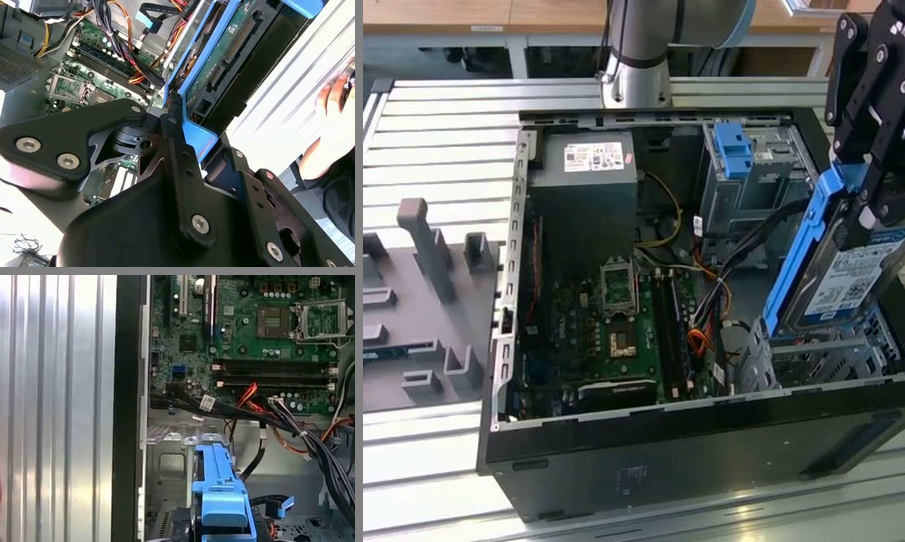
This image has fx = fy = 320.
Question: So which is further, the blue carrier at pixel (219,517) or pixel (60,318)?
Answer: Pixel (60,318).

Question: What distance separates pixel (184,419) from the camera (centimetres)?
Answer: Approx. 43.2 centimeters.

Question: distance camera the silver cage at pixel (175,462)
Use centimetres.
Answer: Approx. 43.8 centimeters.

Question: Please tell me the depth of pixel (226,516) as seen from the camera. Use centimetres.
Answer: Approx. 12.1 centimeters.

Question: Given pixel (197,280) and pixel (210,540), return the one farther from the camera.
Answer: Pixel (197,280).

